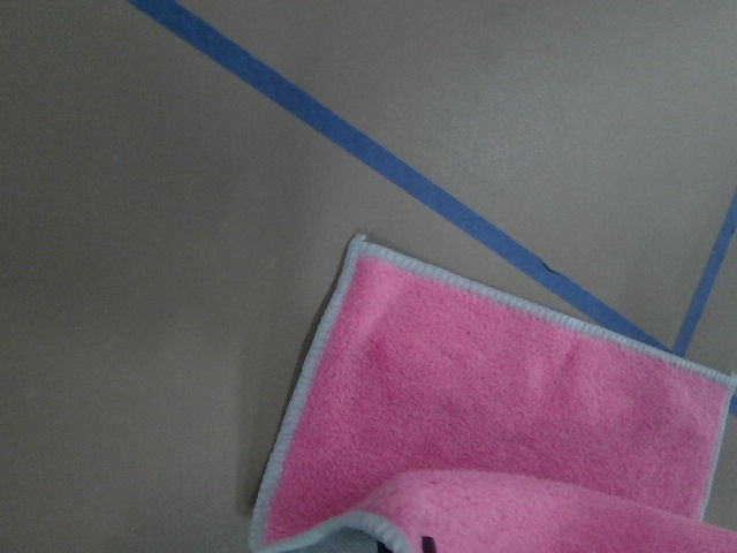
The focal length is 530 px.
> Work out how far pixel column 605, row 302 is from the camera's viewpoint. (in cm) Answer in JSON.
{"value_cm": 26.8}
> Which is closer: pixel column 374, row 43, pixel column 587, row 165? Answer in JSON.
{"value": "pixel column 374, row 43"}
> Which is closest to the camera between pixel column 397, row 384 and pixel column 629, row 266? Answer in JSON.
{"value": "pixel column 397, row 384"}
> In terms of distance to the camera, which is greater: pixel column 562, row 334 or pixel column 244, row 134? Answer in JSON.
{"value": "pixel column 562, row 334"}
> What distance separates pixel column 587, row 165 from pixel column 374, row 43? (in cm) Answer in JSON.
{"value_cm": 11.9}
